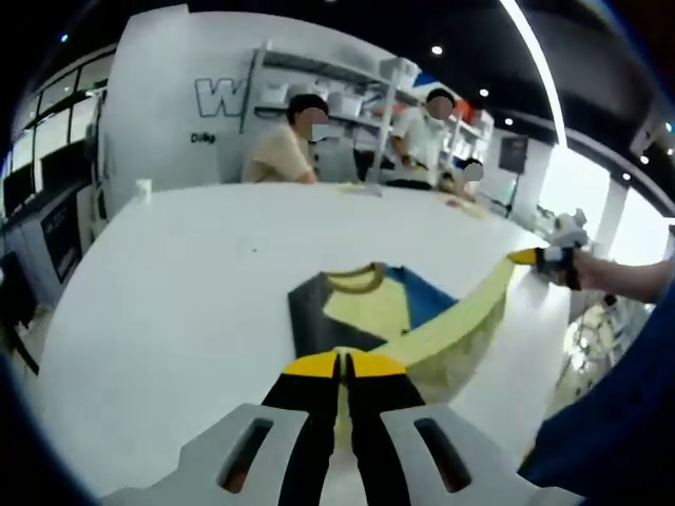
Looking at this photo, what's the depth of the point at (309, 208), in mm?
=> Roughly 757 mm
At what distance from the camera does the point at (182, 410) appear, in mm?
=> Roughly 152 mm
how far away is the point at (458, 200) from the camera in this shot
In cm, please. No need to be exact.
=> Roughly 154 cm
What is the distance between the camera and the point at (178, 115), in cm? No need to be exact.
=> Roughly 158 cm
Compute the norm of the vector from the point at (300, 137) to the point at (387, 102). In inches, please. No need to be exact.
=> Roughly 67 in
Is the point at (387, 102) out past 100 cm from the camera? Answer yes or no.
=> Yes
